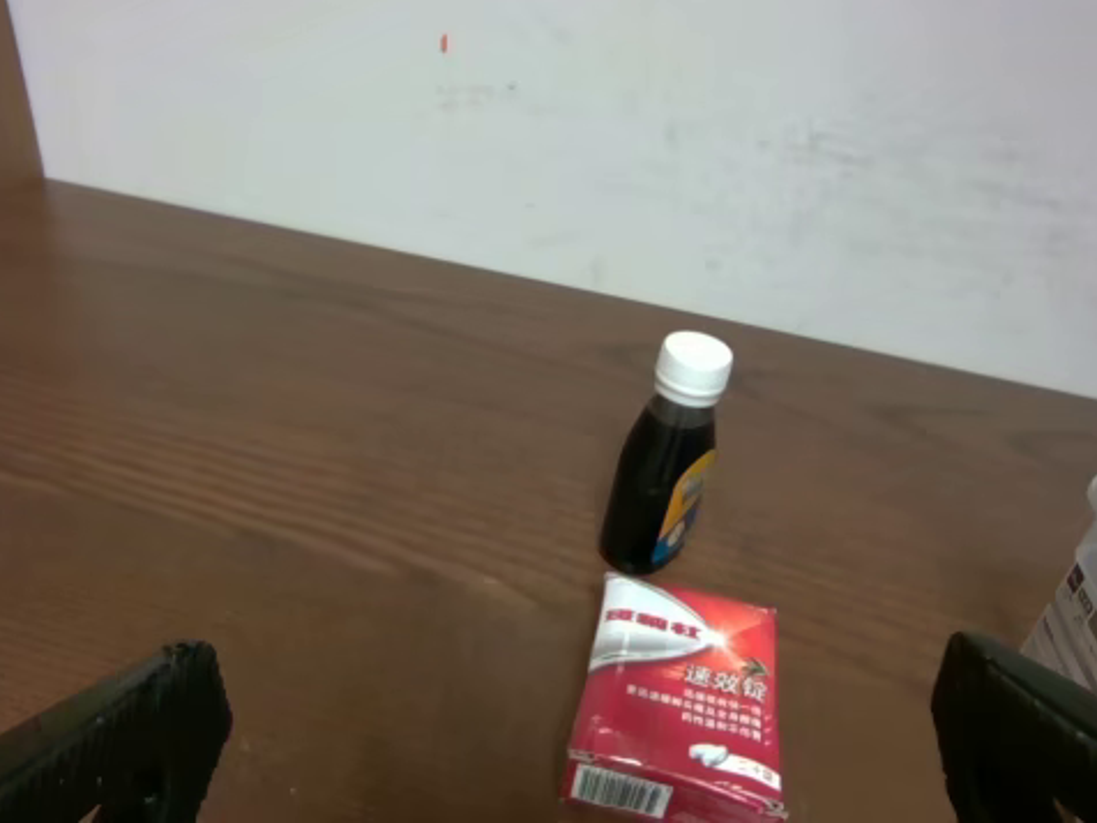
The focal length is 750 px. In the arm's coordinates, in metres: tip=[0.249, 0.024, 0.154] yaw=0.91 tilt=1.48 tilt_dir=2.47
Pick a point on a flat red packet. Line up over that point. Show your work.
Flat red packet: at (678, 699)
Going straight down, the gripper lands: below the image
Error right in the image ~ 0.062 m
Error up in the image ~ 0.100 m
Image right, in the arm's axes = (cos(yaw), sin(yaw)) = (cos(0.91), sin(0.91)) = (0.614, 0.790)
Image up, in the arm's axes = (-sin(yaw), cos(yaw)) = (-0.790, 0.614)
Move = error right * image right + error up * image up = 0.062 * (0.614, 0.790) + 0.100 * (-0.790, 0.614) = (-0.041, 0.110) m
New position = tip + move = (0.249, 0.024) + (-0.041, 0.110) = (0.208, 0.134) m
Distance to move = sqrt((-0.041)**2 + 0.110**2) = 0.117 m
Lined up before the move (within 0.02 m)? 0.117 >= 0.02, so no
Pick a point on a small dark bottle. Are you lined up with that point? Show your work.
Small dark bottle: at (662, 464)
Going straight down, the gripper lands: below the image
Error right in the image ~ 0.061 m
Error up in the image ~ 0.199 m
Image right, in the arm's axes = (cos(yaw), sin(yaw)) = (cos(0.91), sin(0.91)) = (0.614, 0.790)
Image up, in the arm's axes = (-sin(yaw), cos(yaw)) = (-0.790, 0.614)
Move = error right * image right + error up * image up = 0.061 * (0.614, 0.790) + 0.199 * (-0.790, 0.614) = (-0.120, 0.170) m
New position = tip + move = (0.249, 0.024) + (-0.120, 0.170) = (0.129, 0.194) m
Distance to move = sqrt((-0.120)**2 + 0.170**2) = 0.208 m
Lined up (within 0.02 m)? 0.208 >= 0.02, so no
